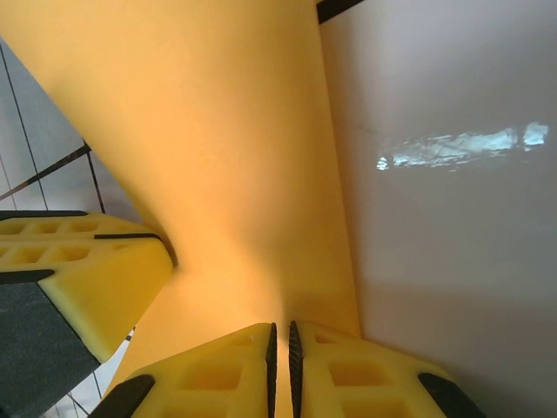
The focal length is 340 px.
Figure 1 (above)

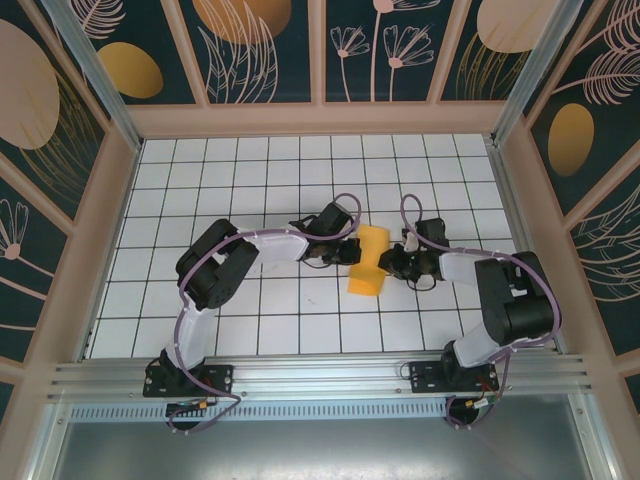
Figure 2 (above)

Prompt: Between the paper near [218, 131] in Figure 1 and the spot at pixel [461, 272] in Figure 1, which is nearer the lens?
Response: the spot at pixel [461, 272] in Figure 1

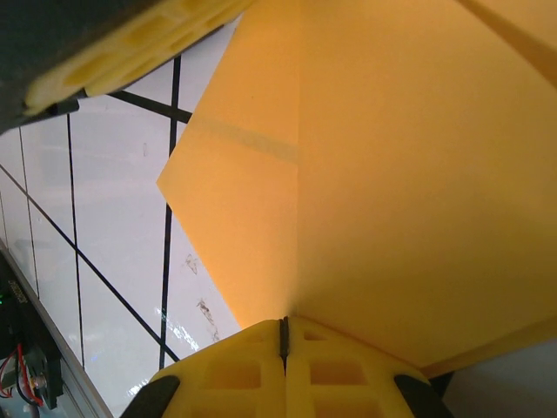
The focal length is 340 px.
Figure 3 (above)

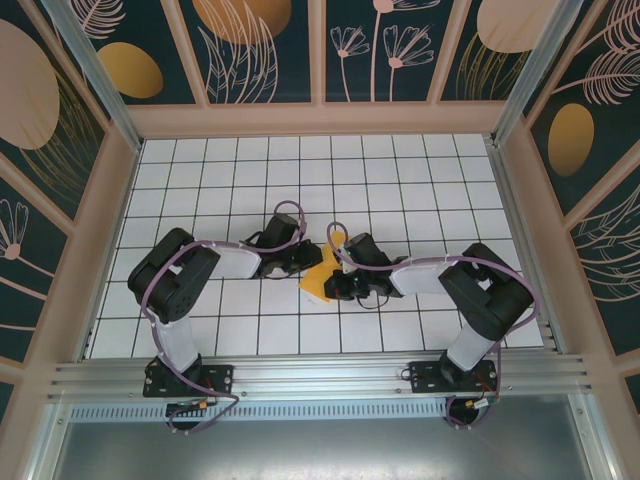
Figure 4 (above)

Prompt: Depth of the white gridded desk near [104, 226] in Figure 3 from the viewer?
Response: 173 mm

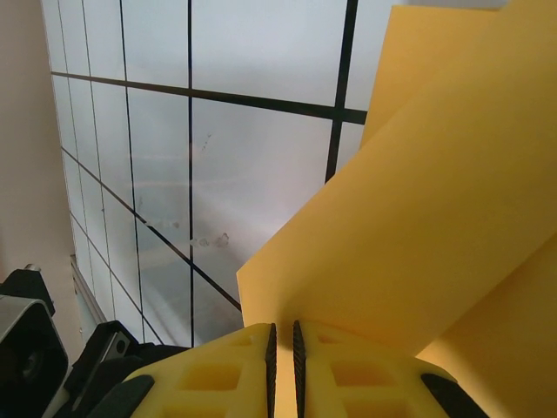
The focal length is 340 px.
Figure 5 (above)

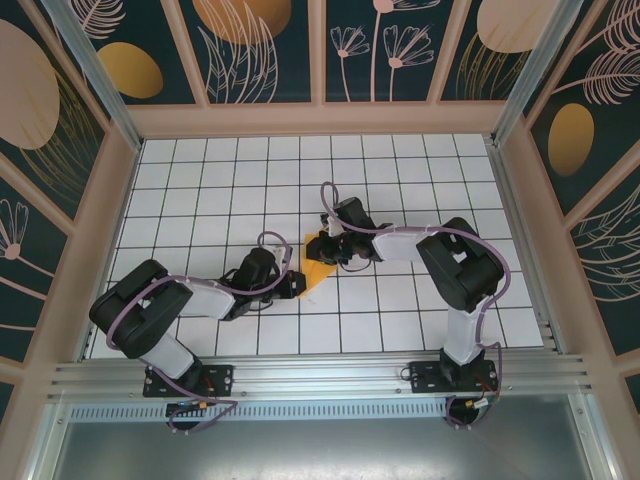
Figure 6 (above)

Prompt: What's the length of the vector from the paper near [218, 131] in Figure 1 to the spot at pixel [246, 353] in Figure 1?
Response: 53 mm

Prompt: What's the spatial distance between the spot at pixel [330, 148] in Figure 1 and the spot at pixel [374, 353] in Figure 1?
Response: 43 mm

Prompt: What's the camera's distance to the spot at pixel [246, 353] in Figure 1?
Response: 72 mm

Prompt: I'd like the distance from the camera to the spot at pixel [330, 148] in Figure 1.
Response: 71 mm

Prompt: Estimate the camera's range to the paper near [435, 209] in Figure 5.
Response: 68 mm

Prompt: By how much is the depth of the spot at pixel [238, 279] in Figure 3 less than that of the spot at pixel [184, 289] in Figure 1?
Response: 23 mm

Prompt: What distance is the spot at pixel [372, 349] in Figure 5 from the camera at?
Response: 72 mm

